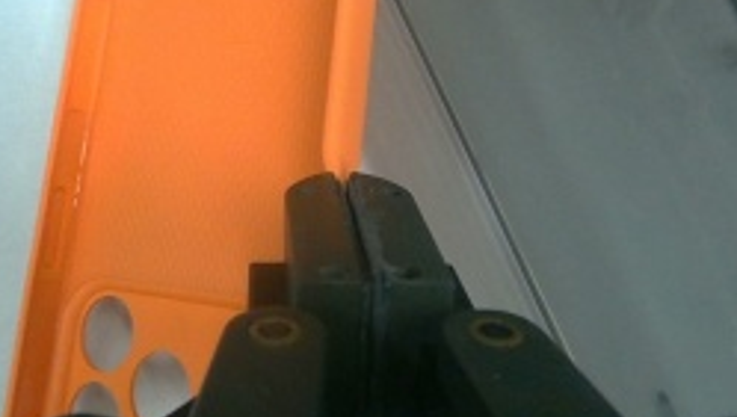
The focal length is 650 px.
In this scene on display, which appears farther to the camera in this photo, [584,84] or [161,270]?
[584,84]

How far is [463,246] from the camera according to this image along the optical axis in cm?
17.3

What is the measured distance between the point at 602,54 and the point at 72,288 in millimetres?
151

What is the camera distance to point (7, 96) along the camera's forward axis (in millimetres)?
157

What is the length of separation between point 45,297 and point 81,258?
0.045 ft

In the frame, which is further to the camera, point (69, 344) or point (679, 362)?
point (679, 362)

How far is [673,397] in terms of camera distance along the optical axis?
0.177 meters

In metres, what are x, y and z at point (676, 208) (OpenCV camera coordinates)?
(0.081, 0.000, 0.183)

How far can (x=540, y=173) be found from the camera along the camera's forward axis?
17.7 centimetres

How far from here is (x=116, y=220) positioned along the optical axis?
13.8 centimetres

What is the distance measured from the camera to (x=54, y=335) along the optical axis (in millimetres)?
138

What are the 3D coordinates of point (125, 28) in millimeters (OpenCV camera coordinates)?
(-59, -44, 149)

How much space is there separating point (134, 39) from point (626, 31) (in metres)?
0.132

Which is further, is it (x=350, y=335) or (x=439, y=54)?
(x=439, y=54)

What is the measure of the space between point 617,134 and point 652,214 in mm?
23

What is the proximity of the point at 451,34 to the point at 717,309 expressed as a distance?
0.101 m

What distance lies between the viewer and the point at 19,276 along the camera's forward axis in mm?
153

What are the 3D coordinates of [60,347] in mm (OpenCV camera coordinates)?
(-68, 31, 135)

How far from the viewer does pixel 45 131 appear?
15.8cm

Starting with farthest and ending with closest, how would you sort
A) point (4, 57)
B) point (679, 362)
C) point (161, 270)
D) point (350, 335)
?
point (679, 362)
point (4, 57)
point (161, 270)
point (350, 335)

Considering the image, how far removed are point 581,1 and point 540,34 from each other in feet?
0.052

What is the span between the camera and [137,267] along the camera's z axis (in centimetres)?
13.4

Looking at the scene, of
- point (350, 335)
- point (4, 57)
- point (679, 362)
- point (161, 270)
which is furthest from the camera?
point (679, 362)
